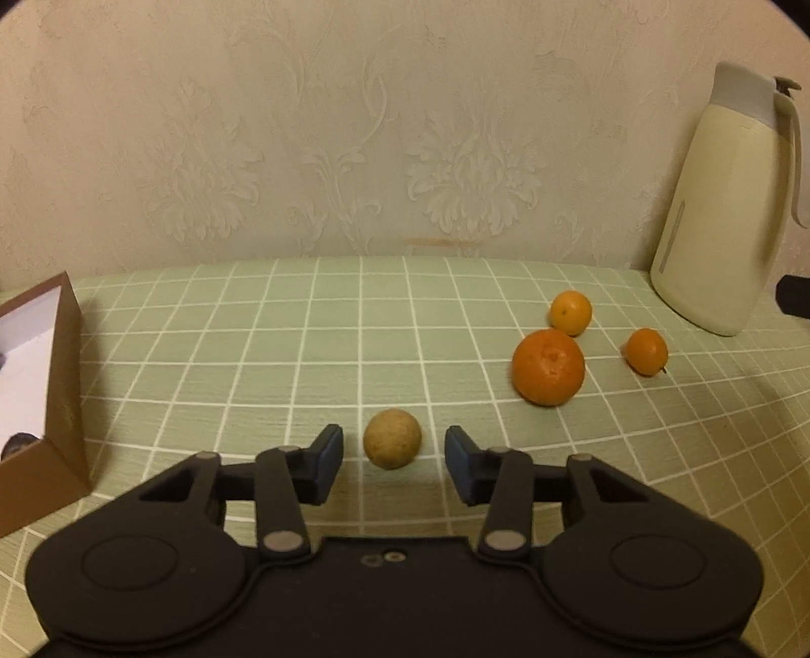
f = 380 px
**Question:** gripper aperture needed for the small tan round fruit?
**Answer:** 2.6 cm or so.

